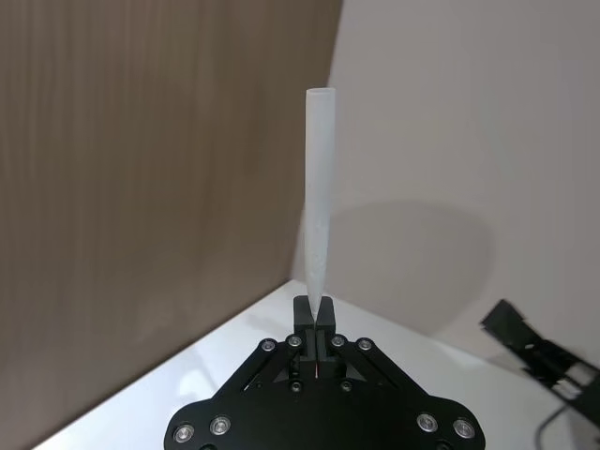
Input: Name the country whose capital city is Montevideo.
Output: Montevideo is the capital of Uruguay.
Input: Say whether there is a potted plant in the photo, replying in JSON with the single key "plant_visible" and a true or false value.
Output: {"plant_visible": false}
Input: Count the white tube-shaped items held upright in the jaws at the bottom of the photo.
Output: Just one
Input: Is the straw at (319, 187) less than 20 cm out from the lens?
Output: Yes
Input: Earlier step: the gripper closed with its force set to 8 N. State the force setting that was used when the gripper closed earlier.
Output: The gripper's force was set to 8 N.
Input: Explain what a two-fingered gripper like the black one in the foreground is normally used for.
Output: It is normally used for grasping and holding objects so they can be moved.
